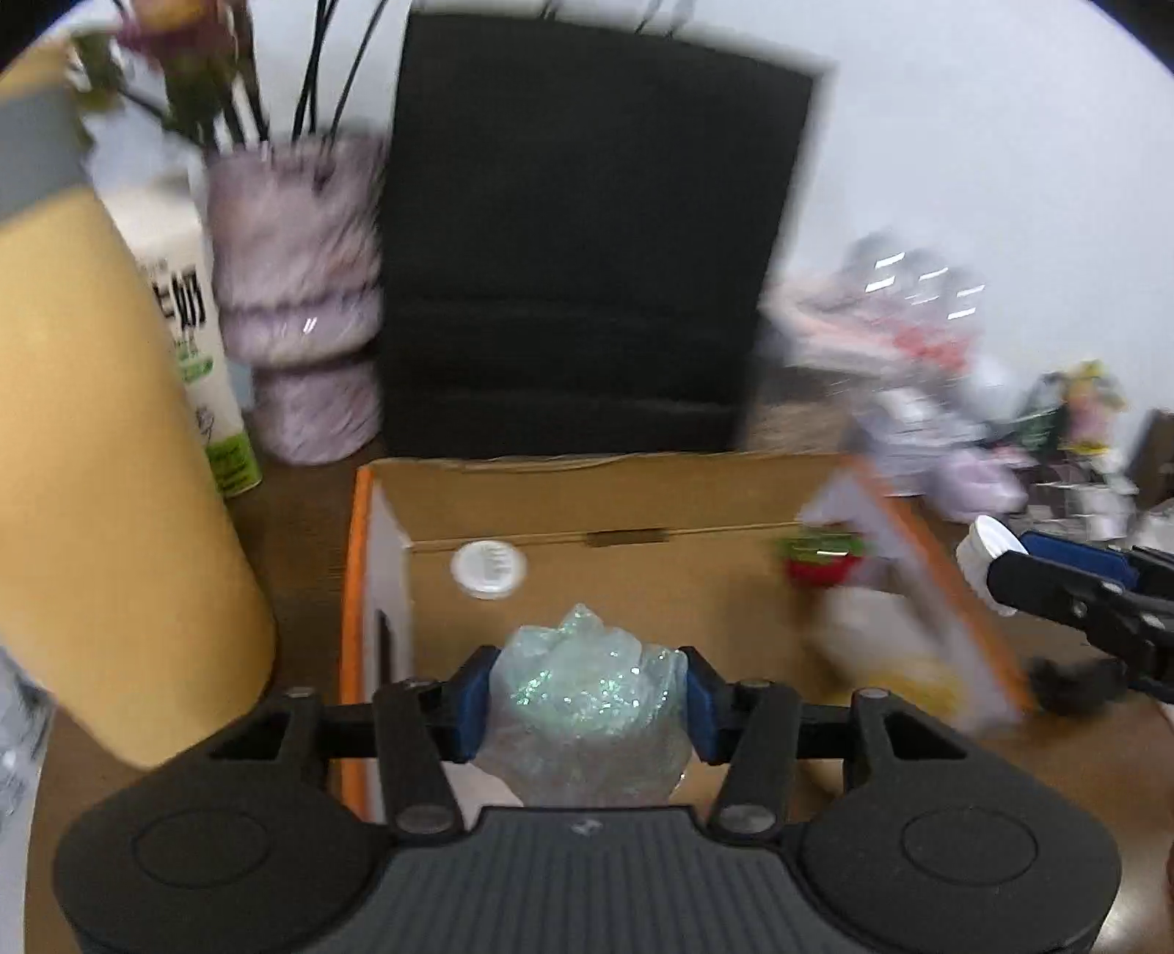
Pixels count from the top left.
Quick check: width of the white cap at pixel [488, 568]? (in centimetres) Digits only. 4.5
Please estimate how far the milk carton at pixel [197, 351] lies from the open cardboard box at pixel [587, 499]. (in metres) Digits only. 0.268
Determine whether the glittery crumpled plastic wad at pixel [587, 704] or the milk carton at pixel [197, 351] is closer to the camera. glittery crumpled plastic wad
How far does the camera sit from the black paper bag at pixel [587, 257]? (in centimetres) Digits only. 29.8
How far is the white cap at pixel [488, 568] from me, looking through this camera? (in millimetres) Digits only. 312
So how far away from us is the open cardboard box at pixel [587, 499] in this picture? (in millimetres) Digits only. 326
